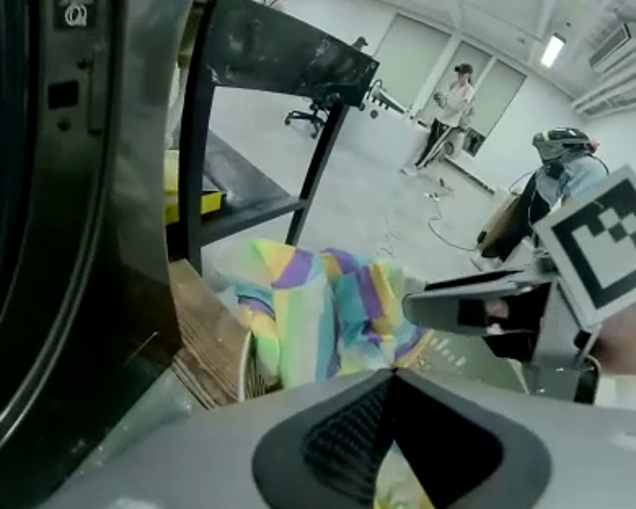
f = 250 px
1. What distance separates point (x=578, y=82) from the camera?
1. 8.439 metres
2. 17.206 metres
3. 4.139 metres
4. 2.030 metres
4
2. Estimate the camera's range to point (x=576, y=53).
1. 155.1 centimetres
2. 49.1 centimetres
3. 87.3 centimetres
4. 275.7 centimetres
1
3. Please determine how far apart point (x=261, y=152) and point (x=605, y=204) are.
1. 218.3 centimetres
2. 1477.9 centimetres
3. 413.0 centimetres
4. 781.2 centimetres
1
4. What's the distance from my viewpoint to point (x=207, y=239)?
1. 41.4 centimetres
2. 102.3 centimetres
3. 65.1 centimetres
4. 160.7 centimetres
3
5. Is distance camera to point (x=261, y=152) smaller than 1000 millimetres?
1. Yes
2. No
2
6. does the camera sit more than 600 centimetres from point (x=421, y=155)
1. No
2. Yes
1
